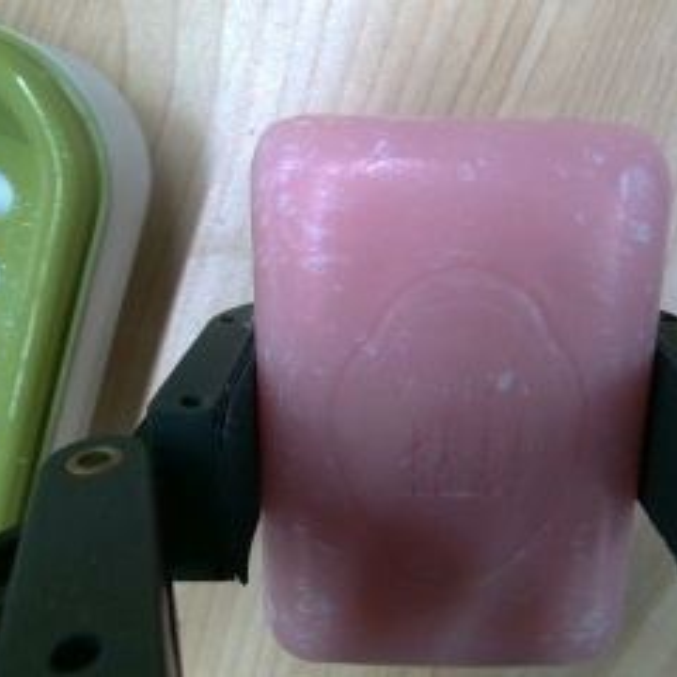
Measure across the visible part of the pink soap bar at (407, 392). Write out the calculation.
Real size ≈ 5.0 cm
Endpoints: (260, 392), (647, 392)
Size in the image = 647 - 260 = 387 px
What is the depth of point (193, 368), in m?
0.08
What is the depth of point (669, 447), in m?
0.08
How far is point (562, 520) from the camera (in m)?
0.08
